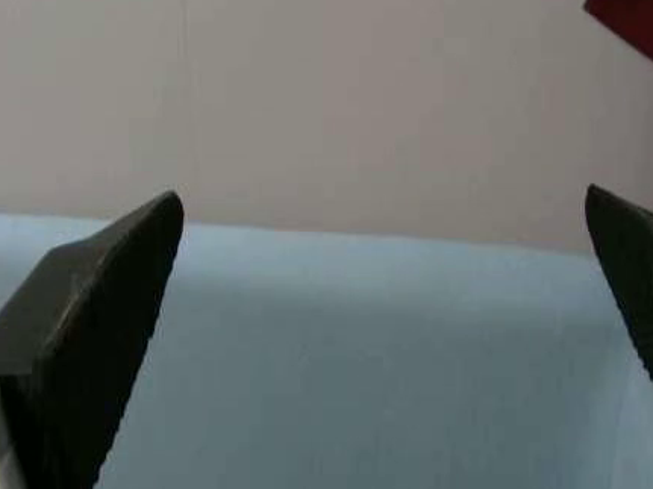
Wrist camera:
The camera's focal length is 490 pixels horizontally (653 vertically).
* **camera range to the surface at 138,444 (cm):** 71.6
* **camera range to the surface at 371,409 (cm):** 59.4
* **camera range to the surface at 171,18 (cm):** 70.8
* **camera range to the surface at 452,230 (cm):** 67.9
